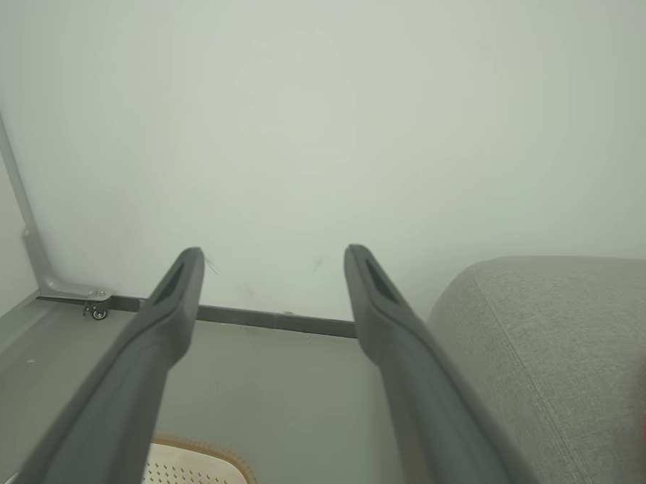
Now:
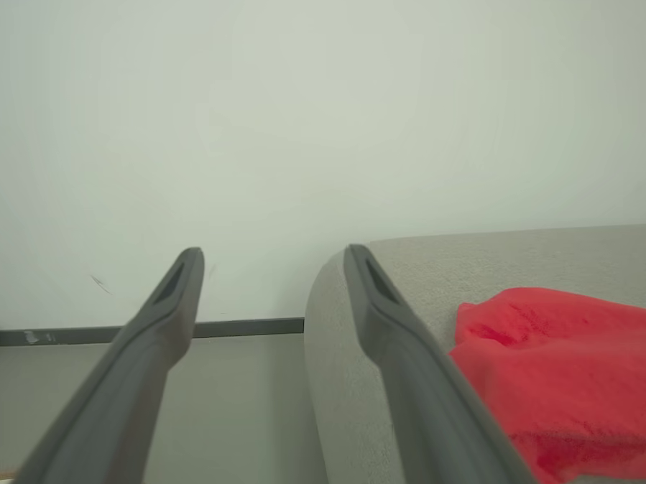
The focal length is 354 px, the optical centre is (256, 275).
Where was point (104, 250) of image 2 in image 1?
[219, 234]
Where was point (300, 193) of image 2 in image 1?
[433, 192]
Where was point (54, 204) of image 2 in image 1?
[181, 185]
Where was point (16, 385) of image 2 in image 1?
hidden
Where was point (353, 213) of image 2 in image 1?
[493, 220]
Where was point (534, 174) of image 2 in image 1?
out of view
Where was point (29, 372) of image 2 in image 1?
hidden
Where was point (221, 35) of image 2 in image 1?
[371, 17]
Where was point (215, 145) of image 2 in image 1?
[347, 135]
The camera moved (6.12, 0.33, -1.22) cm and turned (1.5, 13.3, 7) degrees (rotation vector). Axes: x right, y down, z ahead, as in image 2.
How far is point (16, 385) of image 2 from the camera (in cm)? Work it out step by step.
Match in image 1: hidden, so can't triangulate
Depth by eye: about 81.2 cm
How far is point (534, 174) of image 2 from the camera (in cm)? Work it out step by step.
Match in image 1: out of view, so can't triangulate
Depth by eye: about 71.6 cm
